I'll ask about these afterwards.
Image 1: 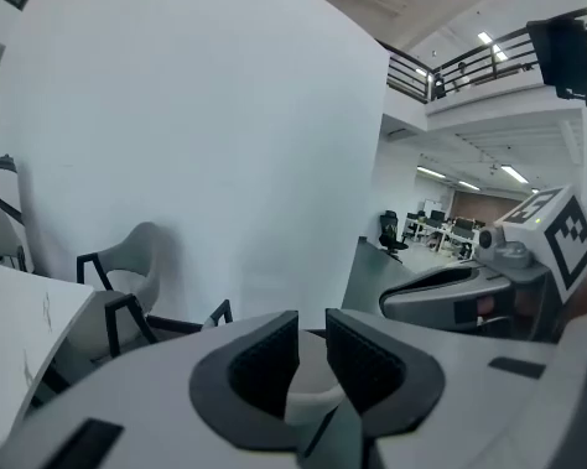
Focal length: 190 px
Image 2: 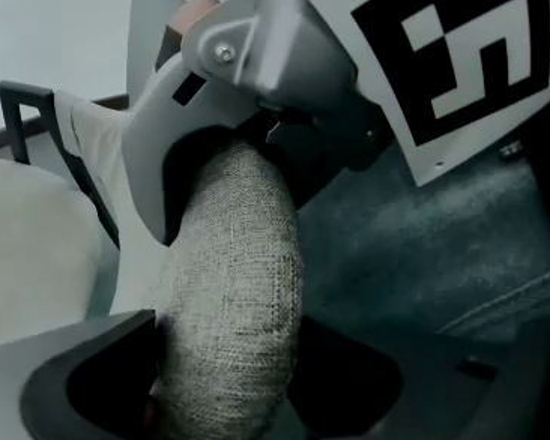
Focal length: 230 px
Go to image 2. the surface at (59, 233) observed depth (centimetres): 27
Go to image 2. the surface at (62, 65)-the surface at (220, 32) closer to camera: surface at (220, 32)
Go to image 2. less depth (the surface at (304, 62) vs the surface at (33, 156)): surface at (304, 62)
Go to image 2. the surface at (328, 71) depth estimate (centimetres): 8
